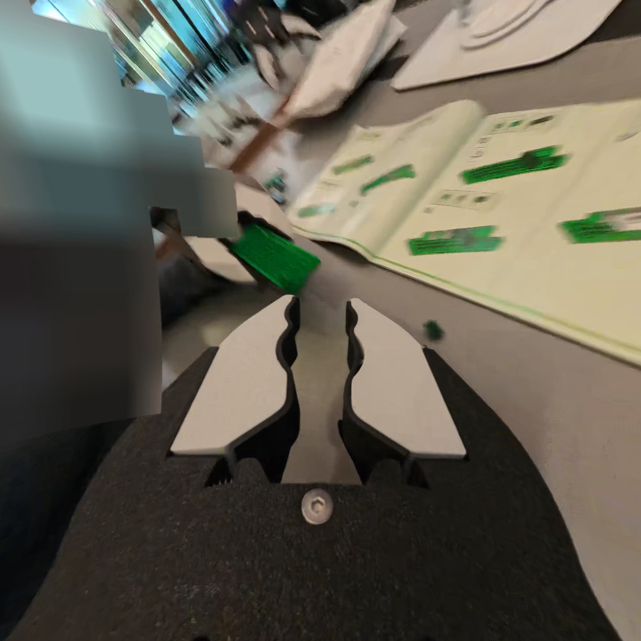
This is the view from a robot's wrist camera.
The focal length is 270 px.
camera to point x=474, y=105 longer than camera to point x=281, y=366? Answer yes or no. -> yes
Need the farther of point x=468, y=271 and point x=581, y=624 from the camera. -> point x=468, y=271
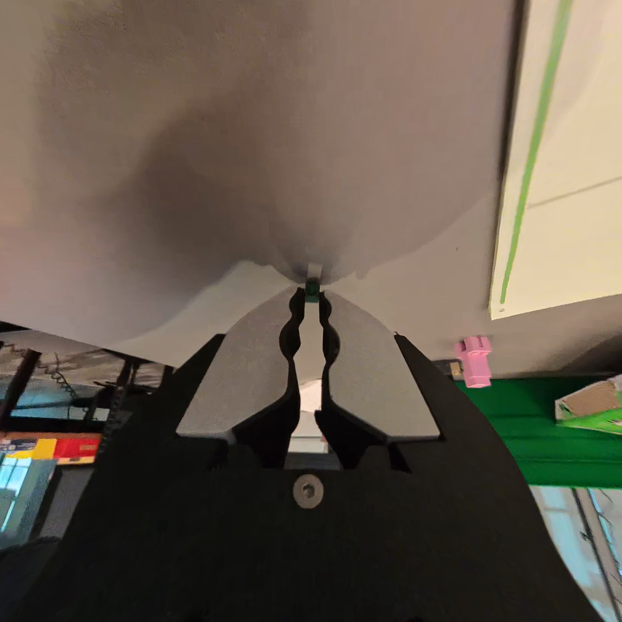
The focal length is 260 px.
camera to point x=221, y=265 longer than camera to point x=493, y=138? Answer yes or no. -> yes
Need the farther of point x=263, y=399 and point x=354, y=261 from the camera. -> point x=354, y=261
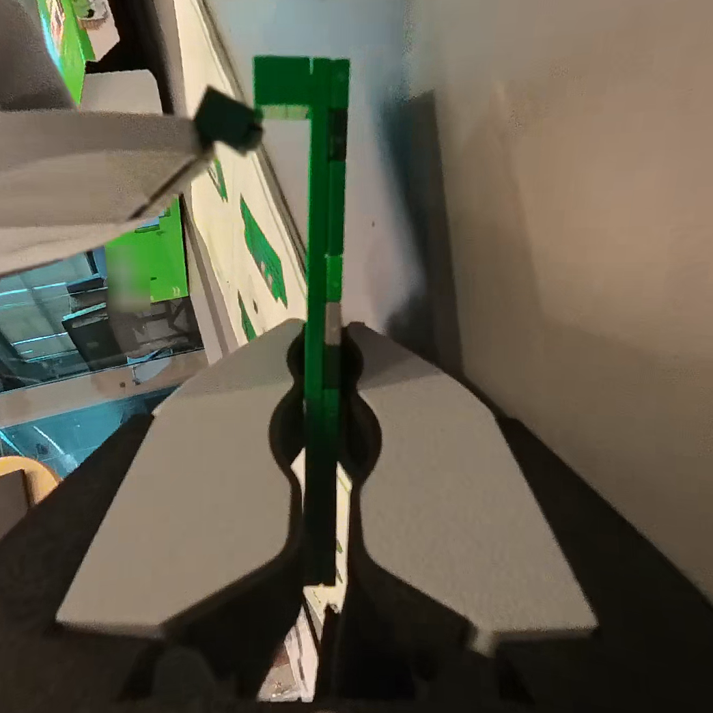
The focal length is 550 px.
camera to point x=567, y=25 longer than camera to point x=374, y=322? Answer yes or no. -> no
Need the farther of point x=116, y=67 and point x=541, y=307 from the camera. -> point x=116, y=67
